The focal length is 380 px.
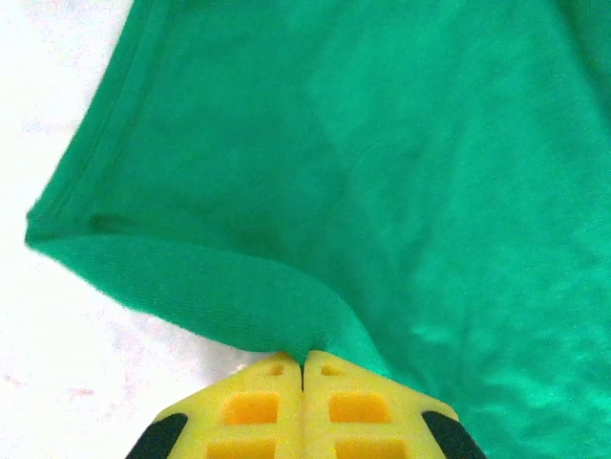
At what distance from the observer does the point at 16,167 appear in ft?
0.39

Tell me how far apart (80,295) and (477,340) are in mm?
145

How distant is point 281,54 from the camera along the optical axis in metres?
0.13

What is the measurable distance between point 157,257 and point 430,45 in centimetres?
11.8

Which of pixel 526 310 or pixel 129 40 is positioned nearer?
pixel 129 40

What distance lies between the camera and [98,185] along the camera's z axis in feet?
0.40

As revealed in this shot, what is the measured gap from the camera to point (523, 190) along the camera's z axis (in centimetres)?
14.1

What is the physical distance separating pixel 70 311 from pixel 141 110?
72 mm

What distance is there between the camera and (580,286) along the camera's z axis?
14.8cm

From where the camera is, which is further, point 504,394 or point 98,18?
point 504,394

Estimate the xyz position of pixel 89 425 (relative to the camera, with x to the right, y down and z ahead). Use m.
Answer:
(-0.074, 0.068, 0.130)

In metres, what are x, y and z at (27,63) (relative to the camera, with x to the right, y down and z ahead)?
(-0.086, -0.053, 0.117)

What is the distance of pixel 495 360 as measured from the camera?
14.5 cm

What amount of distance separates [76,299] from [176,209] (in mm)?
46

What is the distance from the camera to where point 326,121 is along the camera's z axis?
130 millimetres

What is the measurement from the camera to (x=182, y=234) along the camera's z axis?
4.97 inches

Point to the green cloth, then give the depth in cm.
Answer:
(315,330), 10.8 cm
